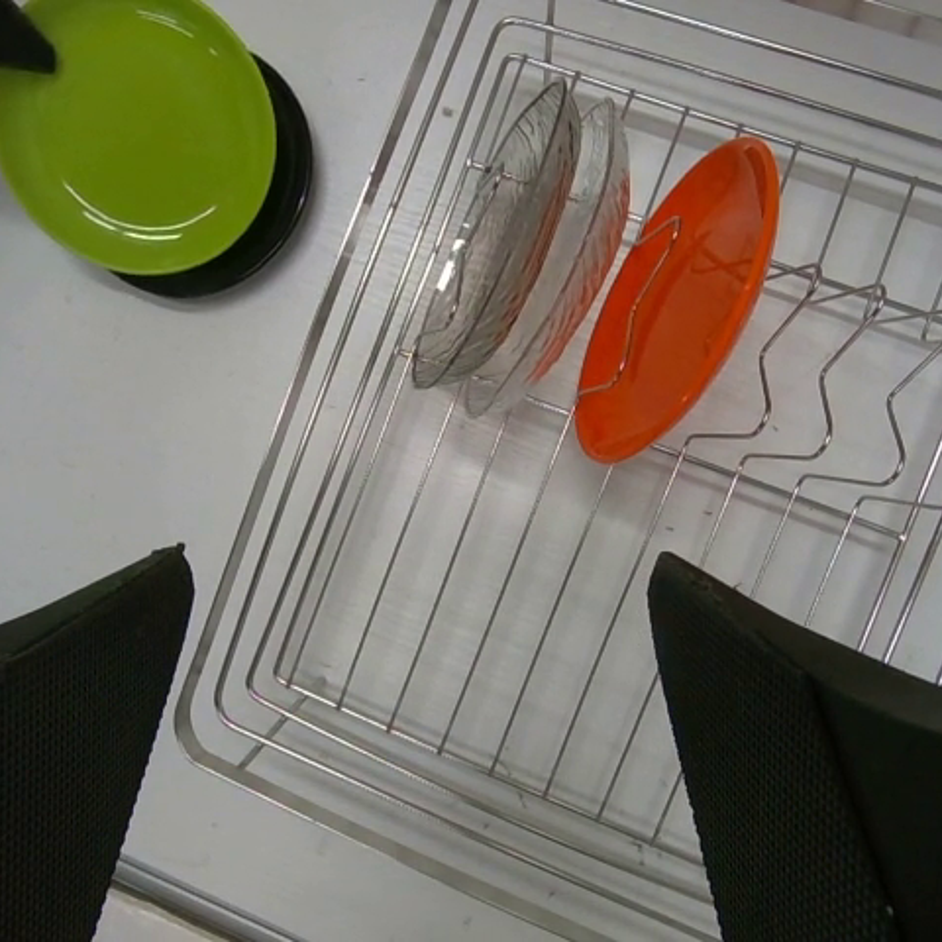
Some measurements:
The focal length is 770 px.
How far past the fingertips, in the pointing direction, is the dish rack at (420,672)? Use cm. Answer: Around 11.2 centimetres.
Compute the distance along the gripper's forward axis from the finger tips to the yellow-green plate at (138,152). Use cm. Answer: Around 33.2 centimetres.
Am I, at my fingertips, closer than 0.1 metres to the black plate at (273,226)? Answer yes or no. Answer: No.
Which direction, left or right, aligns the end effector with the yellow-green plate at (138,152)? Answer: Left.
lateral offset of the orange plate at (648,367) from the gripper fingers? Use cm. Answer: Right: 9.3 centimetres.
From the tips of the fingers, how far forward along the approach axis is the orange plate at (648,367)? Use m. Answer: Around 0.175 metres.
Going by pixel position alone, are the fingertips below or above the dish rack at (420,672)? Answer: Above.
